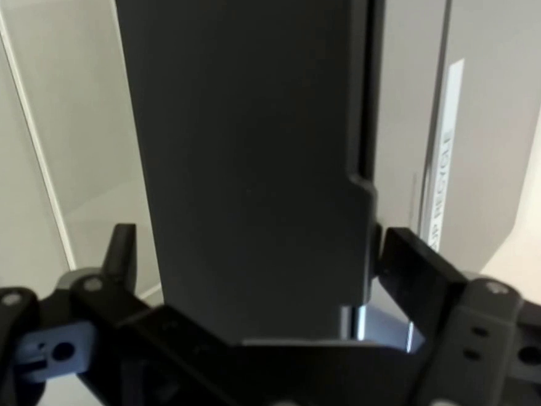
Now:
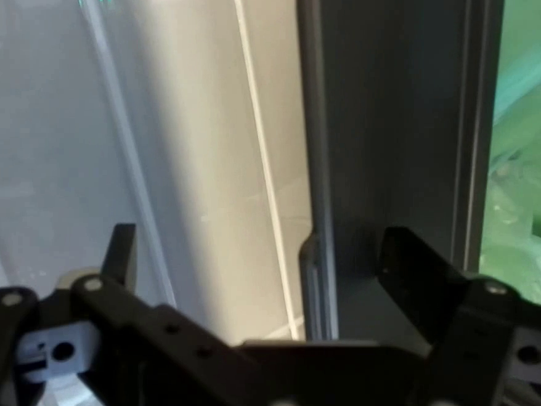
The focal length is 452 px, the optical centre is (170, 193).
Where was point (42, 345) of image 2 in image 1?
on the gripper
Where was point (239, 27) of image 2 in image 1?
[2, 40]
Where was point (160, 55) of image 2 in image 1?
out of view
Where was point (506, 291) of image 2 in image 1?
on the gripper
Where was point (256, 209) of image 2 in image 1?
[38, 217]
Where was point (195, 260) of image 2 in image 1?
out of view
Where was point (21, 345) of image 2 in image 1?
on the gripper
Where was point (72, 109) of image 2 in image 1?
out of view
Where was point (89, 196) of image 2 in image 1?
out of view
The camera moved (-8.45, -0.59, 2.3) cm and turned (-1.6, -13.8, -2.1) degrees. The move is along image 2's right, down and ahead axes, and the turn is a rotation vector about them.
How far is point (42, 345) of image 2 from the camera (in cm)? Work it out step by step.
Same point in image 1: it moves with the camera, so can't triangulate
Estimated depth ≈ 11.2 cm
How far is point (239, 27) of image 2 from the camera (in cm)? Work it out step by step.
Same point in image 1: (2, 40)
Lens distortion: small
Corrected for the turn = (2, 40) rotated by (1.6, 13.8, 2.1) degrees = (122, 31)
Disparity in x = 122 − 239 = -117 px
Pixels from centre = 122 − 170 = -48 px
Depth = (focal length × move right − pixels from centre × move ahead) ÷ disparity = (452 × (-8.45) − (-48) × 2.3) ÷ (-117) = (-3819.4 − (-110.4)) ÷ (-117) = -3709 ÷ (-117) = 31.7 cm
